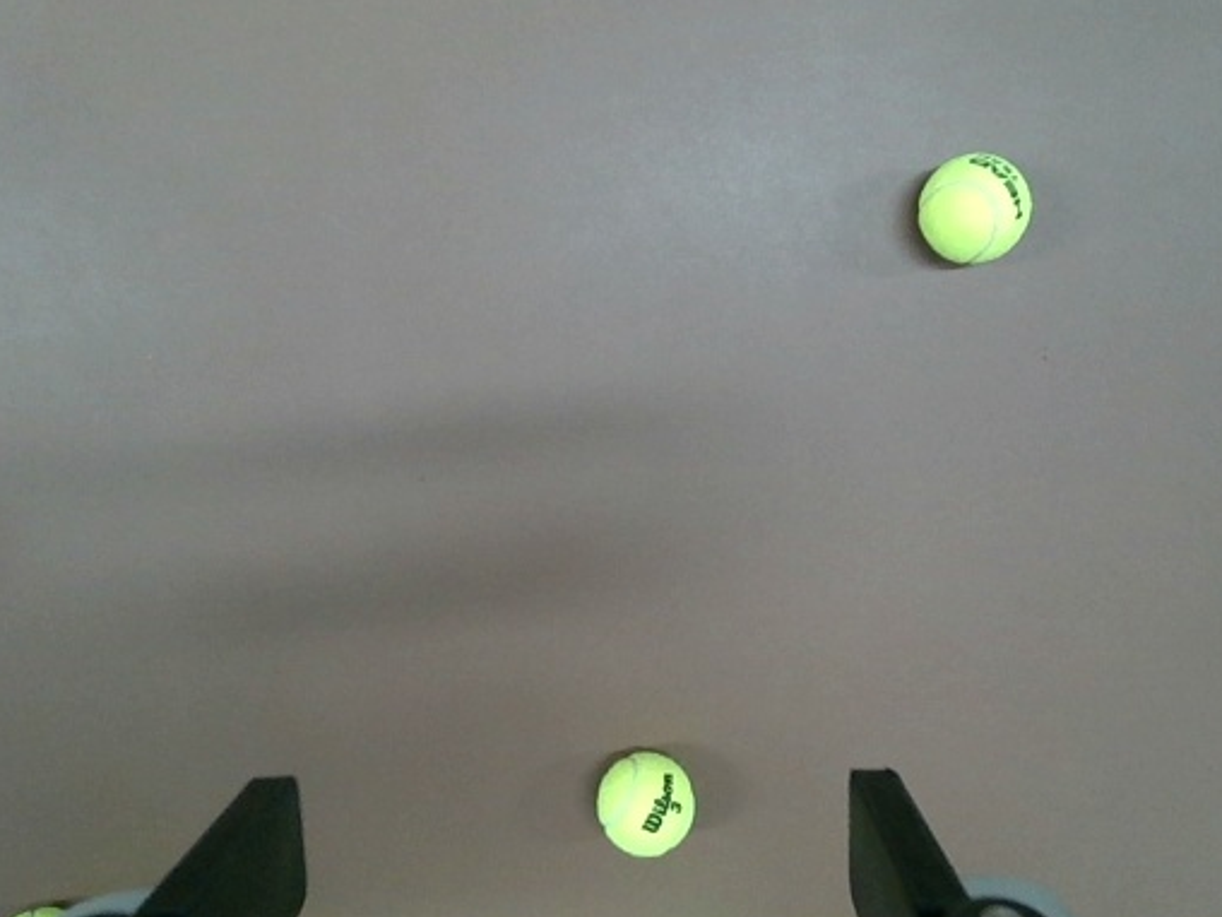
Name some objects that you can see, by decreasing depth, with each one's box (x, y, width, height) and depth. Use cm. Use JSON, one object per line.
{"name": "yellow tennis ball", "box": [597, 751, 98, 108], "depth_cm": 63.3}
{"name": "yellow tennis ball", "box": [919, 152, 113, 113], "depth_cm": 55.7}

